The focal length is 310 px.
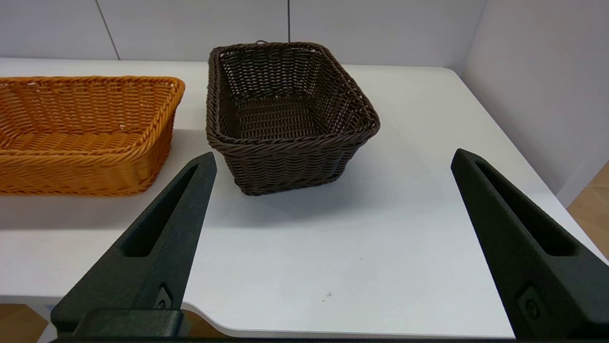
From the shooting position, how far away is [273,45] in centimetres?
53.0

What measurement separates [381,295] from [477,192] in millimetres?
210

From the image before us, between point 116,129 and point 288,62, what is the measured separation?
303 millimetres

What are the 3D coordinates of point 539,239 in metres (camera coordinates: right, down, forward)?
(0.067, 0.019, 0.087)

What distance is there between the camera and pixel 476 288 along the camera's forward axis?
29.2 cm

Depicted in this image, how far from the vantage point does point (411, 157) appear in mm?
458

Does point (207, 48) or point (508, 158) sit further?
point (207, 48)

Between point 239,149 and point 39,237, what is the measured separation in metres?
0.248

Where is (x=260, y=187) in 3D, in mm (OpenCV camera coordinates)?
(-56, 18, 379)

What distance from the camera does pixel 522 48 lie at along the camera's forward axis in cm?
51.3

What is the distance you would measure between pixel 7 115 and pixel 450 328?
0.631 m

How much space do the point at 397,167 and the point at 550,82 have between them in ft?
0.860

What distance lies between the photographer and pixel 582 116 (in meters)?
0.397

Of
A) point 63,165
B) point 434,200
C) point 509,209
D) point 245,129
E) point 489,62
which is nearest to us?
point 509,209

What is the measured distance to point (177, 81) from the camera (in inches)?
17.43

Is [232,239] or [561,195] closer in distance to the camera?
[232,239]

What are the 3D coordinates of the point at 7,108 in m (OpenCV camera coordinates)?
(-0.435, -0.094, 0.447)

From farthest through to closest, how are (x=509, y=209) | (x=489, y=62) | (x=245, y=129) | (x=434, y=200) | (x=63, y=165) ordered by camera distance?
1. (x=489, y=62)
2. (x=245, y=129)
3. (x=434, y=200)
4. (x=63, y=165)
5. (x=509, y=209)

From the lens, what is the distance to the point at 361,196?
1.287 feet

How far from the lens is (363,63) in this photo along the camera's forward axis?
2.371 feet

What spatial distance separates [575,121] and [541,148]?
6.8cm

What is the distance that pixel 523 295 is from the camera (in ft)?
0.267

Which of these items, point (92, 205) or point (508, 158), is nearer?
point (92, 205)
